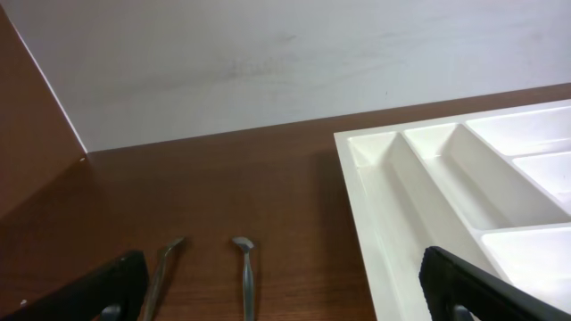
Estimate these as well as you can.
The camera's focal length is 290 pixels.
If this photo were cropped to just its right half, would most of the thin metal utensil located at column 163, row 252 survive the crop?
no

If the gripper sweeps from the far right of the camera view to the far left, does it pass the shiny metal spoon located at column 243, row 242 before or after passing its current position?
after

